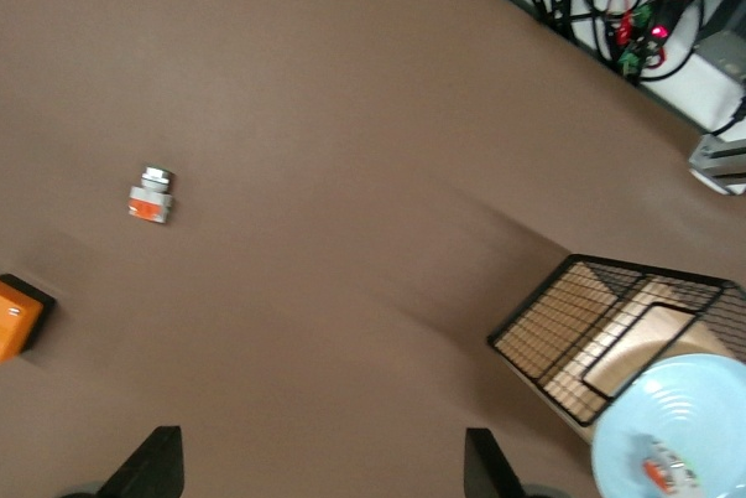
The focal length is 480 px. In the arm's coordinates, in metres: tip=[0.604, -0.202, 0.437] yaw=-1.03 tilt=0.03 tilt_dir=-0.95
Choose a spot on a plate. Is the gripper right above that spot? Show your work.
Plate: at (687, 403)
Spot straight below the gripper: (336, 292)
Offset right in the image ≈ 0.337 m
Offset up in the image ≈ -0.093 m
Image right, in the arm's axes = (cos(yaw), sin(yaw)) = (cos(-1.03), sin(-1.03)) = (0.515, -0.857)
Image up, in the arm's axes = (-sin(yaw), cos(yaw)) = (0.857, 0.515)
Move = offset right · image right + offset up · image up = 0.337 · (0.515, -0.857) + (-0.093) · (0.857, 0.515) = (0.094, -0.337) m
Goal = tip + move = (0.604, -0.202) + (0.094, -0.337) = (0.698, -0.539) m
Length of the move = √(0.094² + (-0.337)²) = 0.350 m
Lined up (within 0.02 m)? 0.350 ≥ 0.02, so no
